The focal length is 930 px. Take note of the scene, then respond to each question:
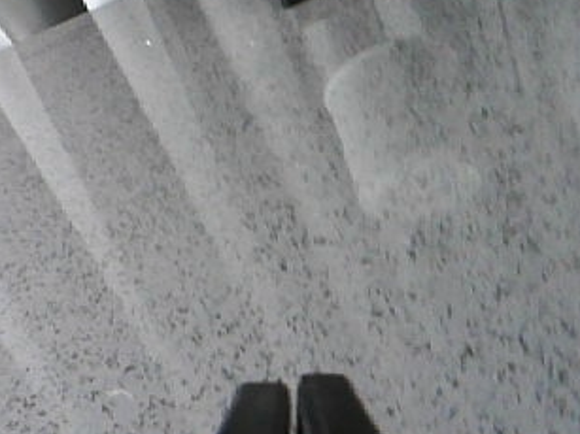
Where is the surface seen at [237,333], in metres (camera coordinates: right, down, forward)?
(-0.017, 0.037, 0.295)

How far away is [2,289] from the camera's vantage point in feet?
1.295

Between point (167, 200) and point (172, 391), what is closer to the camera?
point (172, 391)

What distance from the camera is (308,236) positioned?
1.070ft

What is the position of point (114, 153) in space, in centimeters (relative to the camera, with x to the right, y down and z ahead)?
(-8.9, -3.2, 47.6)

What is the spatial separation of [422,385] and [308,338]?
4.7cm

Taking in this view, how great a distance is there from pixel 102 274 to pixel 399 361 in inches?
6.19

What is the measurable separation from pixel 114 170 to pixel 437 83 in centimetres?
16.6

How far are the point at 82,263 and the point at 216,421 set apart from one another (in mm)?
144

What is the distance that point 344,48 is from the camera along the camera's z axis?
1.526ft

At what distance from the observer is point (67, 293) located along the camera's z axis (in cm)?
36.7

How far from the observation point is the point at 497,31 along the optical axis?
1.330 ft

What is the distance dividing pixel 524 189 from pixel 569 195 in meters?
0.017

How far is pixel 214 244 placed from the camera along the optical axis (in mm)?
351

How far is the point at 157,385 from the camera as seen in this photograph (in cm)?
28.9

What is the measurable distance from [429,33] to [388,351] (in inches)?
8.69

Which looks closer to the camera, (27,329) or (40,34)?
(27,329)

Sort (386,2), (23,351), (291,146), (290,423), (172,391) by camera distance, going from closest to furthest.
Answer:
1. (290,423)
2. (172,391)
3. (23,351)
4. (291,146)
5. (386,2)

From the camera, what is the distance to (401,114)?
37.6 centimetres

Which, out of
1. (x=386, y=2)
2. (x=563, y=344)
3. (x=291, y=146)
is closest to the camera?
(x=563, y=344)

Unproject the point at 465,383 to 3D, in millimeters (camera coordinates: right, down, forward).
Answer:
(44, 42, 234)

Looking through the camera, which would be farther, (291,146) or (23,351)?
(291,146)

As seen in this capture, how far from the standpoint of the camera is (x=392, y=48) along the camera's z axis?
43.8cm
